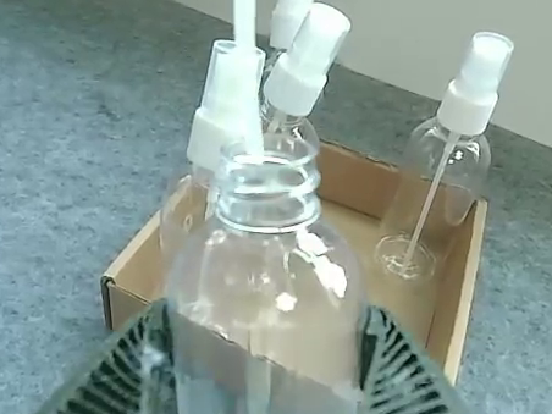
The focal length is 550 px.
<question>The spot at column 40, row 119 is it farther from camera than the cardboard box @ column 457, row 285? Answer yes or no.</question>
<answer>yes</answer>
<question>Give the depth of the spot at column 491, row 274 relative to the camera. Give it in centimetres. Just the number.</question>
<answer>32.9</answer>
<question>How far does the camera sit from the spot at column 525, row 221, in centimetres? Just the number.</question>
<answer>37.1</answer>
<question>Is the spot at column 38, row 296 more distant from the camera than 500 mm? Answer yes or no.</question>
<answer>no</answer>
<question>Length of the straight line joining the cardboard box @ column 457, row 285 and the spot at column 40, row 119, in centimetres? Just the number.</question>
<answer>28.9</answer>
